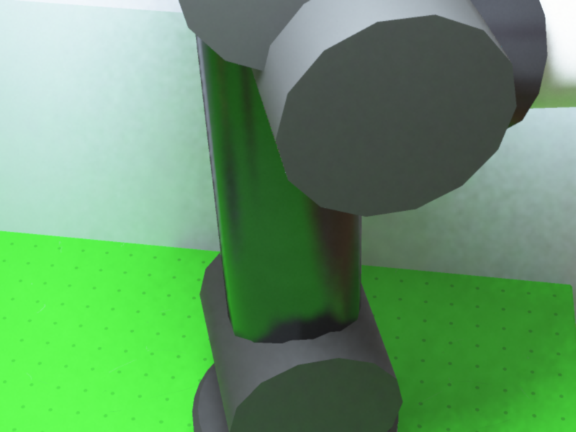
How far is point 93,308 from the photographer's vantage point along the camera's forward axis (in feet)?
2.649

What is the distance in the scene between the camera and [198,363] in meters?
0.769

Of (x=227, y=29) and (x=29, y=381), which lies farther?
(x=29, y=381)

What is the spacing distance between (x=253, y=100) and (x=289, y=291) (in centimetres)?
12.5

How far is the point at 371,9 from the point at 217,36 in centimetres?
6.5

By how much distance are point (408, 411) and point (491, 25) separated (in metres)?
0.349

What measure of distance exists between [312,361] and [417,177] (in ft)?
0.526

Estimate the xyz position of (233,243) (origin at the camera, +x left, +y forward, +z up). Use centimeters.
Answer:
(2.8, 56.6, -1.4)

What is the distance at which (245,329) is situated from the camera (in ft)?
1.997

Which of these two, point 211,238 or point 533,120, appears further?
point 211,238

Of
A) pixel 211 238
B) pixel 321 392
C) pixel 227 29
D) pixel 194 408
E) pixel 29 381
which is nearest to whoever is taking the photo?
pixel 227 29

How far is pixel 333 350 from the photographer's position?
0.593 m

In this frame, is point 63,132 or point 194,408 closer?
point 194,408

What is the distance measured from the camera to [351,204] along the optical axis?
0.467 m

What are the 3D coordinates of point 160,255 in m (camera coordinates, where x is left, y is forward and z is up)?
(0.099, 0.849, -0.031)

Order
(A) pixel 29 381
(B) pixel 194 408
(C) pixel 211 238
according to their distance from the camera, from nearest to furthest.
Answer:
(B) pixel 194 408
(A) pixel 29 381
(C) pixel 211 238

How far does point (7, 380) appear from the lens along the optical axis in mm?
757

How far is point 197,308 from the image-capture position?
0.808 m

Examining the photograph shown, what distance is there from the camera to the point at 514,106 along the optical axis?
1.475 ft

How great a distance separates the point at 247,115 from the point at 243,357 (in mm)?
170

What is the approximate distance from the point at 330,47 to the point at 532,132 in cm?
35.9

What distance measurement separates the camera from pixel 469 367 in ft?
2.518

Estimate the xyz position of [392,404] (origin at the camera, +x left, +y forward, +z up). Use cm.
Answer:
(-6.0, 62.8, -10.8)
